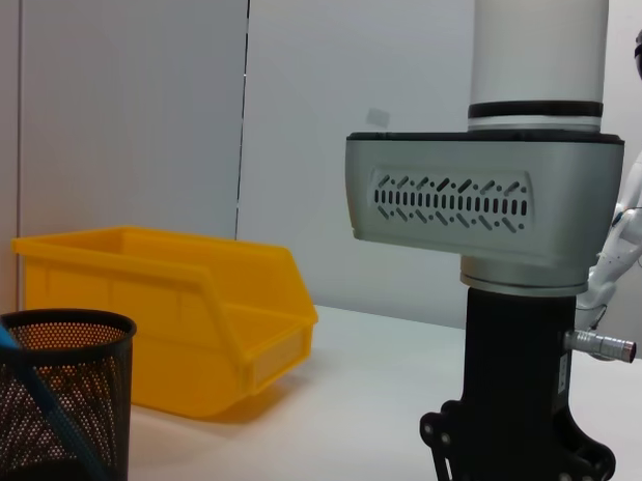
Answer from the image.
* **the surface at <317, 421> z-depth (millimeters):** 497
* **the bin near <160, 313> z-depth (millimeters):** 471
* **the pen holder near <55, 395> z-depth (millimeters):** 310
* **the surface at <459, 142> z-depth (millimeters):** 227
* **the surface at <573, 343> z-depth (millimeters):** 250
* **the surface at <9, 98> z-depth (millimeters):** 517
